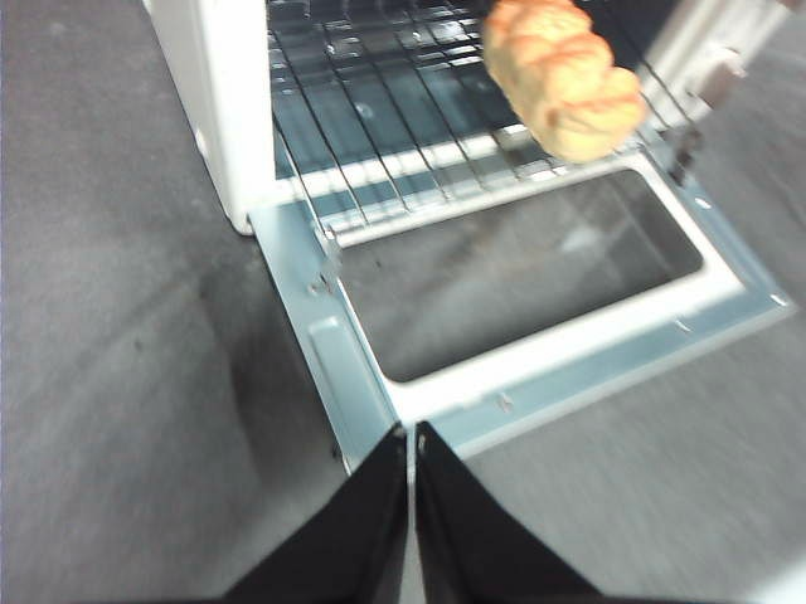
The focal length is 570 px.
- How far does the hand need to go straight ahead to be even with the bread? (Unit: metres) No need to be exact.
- Around 0.22 m
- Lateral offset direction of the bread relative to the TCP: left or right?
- Right
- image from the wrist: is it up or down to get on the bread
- Up
